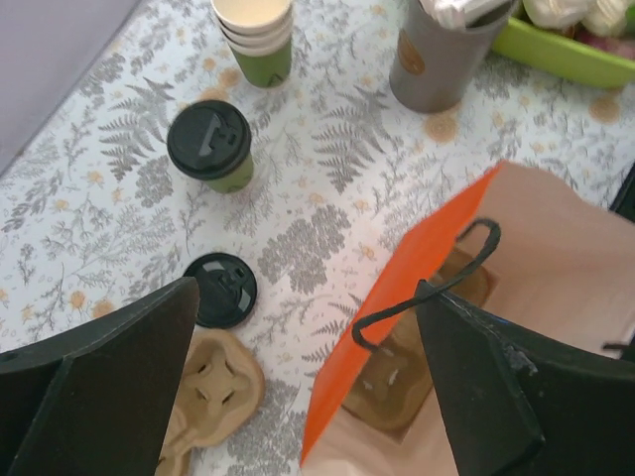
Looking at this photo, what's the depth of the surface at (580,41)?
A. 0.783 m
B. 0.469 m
B
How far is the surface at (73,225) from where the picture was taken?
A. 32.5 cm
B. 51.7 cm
B
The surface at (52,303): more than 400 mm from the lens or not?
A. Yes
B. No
A
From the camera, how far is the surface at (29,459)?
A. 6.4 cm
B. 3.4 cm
A
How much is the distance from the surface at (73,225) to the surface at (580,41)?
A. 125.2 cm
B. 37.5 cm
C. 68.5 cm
C
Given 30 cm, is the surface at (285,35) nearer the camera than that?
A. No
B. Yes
A
